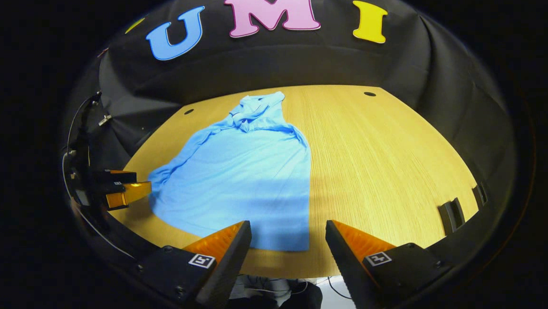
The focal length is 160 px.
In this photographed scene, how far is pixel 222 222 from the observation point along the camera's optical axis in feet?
0.663

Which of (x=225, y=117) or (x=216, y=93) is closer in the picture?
(x=225, y=117)

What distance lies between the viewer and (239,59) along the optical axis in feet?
1.719

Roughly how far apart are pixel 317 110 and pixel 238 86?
1.404 feet

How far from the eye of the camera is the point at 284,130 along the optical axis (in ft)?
1.155

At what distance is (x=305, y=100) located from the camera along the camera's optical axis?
49.5 centimetres

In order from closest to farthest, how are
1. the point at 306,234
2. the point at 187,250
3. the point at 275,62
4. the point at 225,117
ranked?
the point at 187,250
the point at 306,234
the point at 225,117
the point at 275,62

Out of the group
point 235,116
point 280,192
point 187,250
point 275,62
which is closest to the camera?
point 187,250

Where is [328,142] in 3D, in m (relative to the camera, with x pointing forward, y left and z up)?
(0.308, -0.115, 0.030)

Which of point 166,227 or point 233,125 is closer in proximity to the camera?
point 166,227

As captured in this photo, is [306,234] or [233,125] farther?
[233,125]

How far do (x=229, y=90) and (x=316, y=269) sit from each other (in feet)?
2.576

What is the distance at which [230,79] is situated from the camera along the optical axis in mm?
610

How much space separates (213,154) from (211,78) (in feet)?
1.676

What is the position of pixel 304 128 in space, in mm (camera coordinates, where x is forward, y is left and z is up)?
(363, -75, 71)

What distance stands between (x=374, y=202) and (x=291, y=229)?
13.2 centimetres

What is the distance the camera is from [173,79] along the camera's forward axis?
534mm

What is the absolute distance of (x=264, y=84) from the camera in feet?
2.106

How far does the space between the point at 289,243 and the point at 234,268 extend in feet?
0.355

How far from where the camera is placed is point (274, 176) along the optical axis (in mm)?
258

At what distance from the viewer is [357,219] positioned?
0.171 metres

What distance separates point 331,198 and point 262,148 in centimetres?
17.9

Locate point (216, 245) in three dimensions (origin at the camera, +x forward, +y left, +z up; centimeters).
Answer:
(9.4, 4.6, -7.9)
